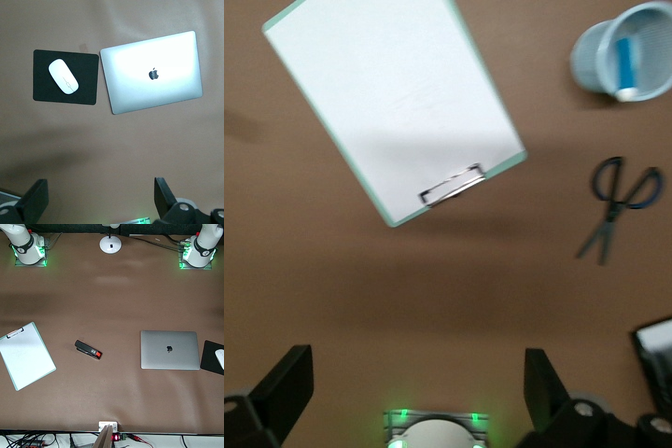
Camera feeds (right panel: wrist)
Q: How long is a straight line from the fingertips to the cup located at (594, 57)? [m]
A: Roughly 0.360 m
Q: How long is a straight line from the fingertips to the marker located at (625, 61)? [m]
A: Roughly 0.418 m
